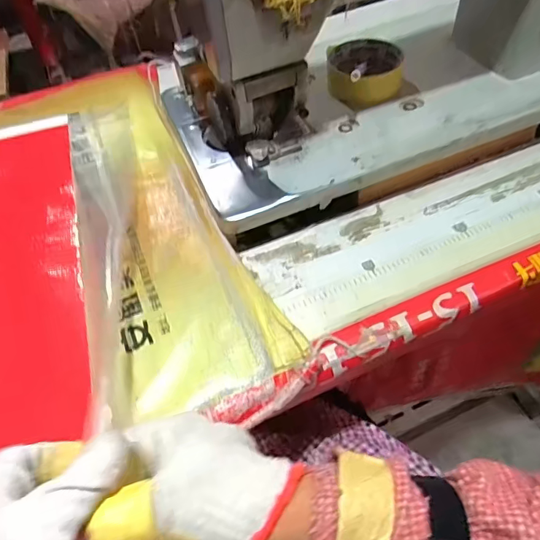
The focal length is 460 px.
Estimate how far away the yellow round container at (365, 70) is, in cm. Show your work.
Edges: (327, 74), (403, 74)
Real size ~ 8.2 cm
Apparent size = 403 - 327 = 76 px
Distance from the camera = focal length * real size / apparent size = 460 * 8.2 / 76 = 49.6 cm
